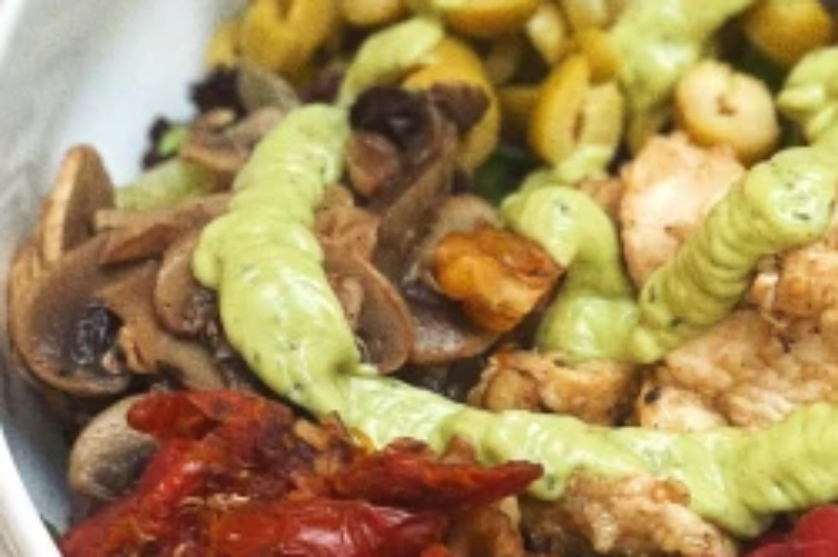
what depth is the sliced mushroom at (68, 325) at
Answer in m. Around 0.450 metres
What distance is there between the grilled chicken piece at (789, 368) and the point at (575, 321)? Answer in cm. Around 3.1 centimetres
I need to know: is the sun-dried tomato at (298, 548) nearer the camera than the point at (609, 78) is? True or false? True
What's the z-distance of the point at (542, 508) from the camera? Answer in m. Around 0.435 metres
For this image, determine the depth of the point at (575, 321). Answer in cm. Around 46.3 centimetres
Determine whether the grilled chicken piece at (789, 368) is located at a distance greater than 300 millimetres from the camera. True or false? True
